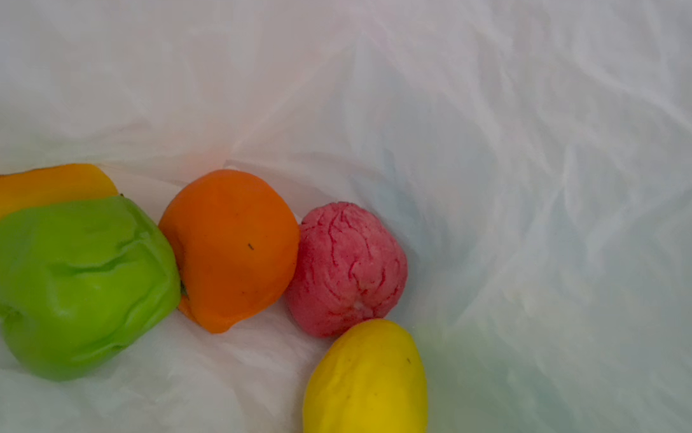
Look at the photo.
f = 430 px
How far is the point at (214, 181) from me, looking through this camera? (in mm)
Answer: 202 mm
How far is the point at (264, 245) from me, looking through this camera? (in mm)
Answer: 193 mm
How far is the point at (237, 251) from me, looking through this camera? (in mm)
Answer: 185 mm
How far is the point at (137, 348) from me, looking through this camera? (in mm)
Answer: 185 mm
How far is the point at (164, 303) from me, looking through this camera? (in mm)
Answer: 169 mm
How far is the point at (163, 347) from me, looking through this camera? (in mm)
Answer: 192 mm
